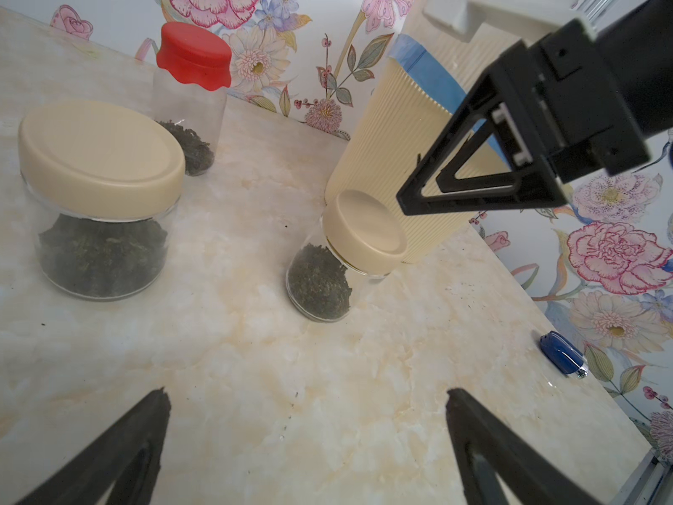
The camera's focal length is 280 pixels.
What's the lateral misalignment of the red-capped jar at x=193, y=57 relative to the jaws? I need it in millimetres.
106 to the left

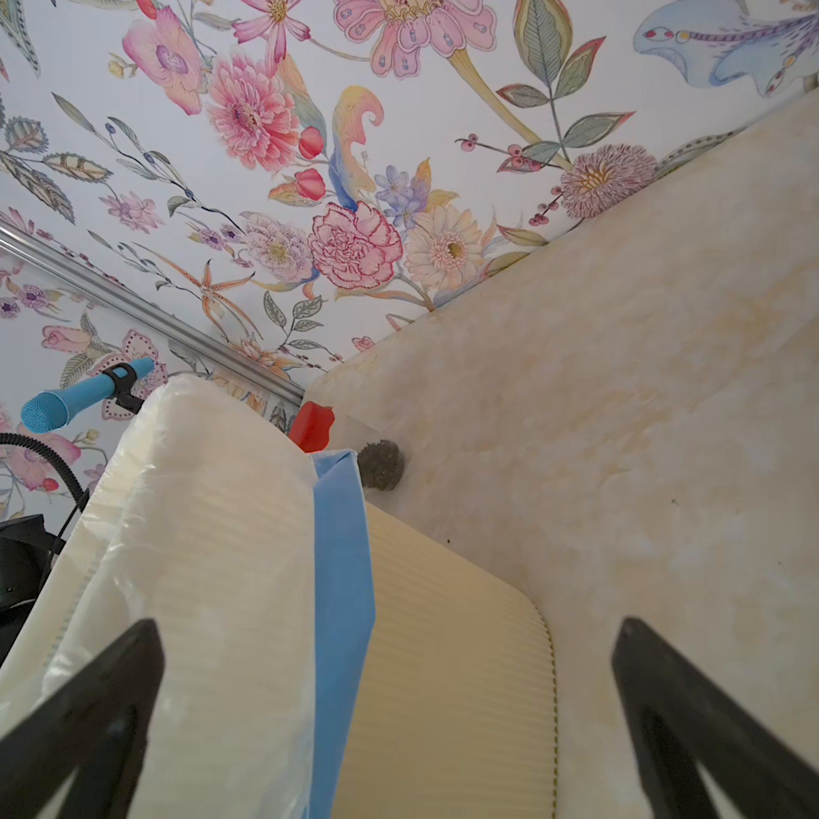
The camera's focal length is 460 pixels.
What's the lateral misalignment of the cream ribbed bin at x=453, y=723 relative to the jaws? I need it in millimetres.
35 to the right

